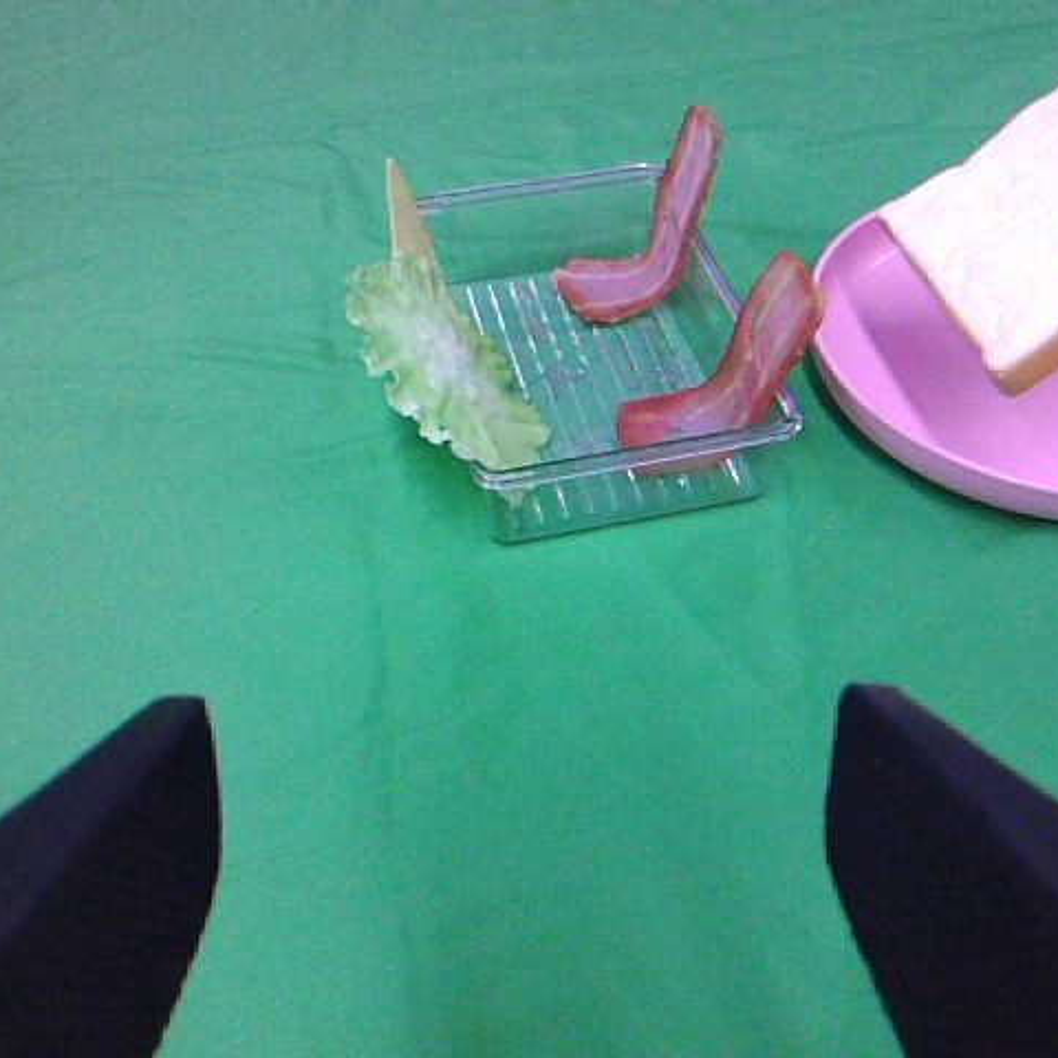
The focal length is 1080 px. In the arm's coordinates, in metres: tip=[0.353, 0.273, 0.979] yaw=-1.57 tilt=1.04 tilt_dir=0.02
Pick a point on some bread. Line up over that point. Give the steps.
Bread: at (1054, 236)
Spot straight below the gripper: below the image
Error right in the image: about 0.195 m
Error up in the image: about 0.269 m
Image right, in the arm's axes = (cos(yaw), sin(yaw)) = (cos(-1.57), sin(-1.57)) = (0.001, -1.000)
Image up, in the arm's axes = (-sin(yaw), cos(yaw)) = (1.000, 0.001)
Move = error right * image right + error up * image up = 0.195 * (0.001, -1.000) + 0.269 * (1.000, 0.001) = (0.269, -0.195) m
Target = tip + move = (0.353, 0.273) + (0.269, -0.195) = (0.622, 0.078) m
Length of the move = sqrt(0.269^2 + (-0.195)^2) = 0.332 m
Already lined up (within 0.02 m)? 0.332 >= 0.02, so no
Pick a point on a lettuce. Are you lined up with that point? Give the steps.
Lettuce: at (450, 375)
Spot straight below the gripper: below the image
Error right in the image: about -0.027 m
Error up in the image: about 0.253 m
Image right, in the arm's axes = (cos(yaw), sin(yaw)) = (cos(-1.57), sin(-1.57)) = (0.001, -1.000)
Image up, in the arm's axes = (-sin(yaw), cos(yaw)) = (1.000, 0.001)
Move = error right * image right + error up * image up = -0.027 * (0.001, -1.000) + 0.253 * (1.000, 0.001) = (0.253, 0.027) m
Target = tip + move = (0.353, 0.273) + (0.253, 0.027) = (0.606, 0.300) m
Length of the move = sqrt(0.253^2 + 0.027^2) = 0.254 m
Lined up (within 0.02 m)? 0.254 >= 0.02, so no
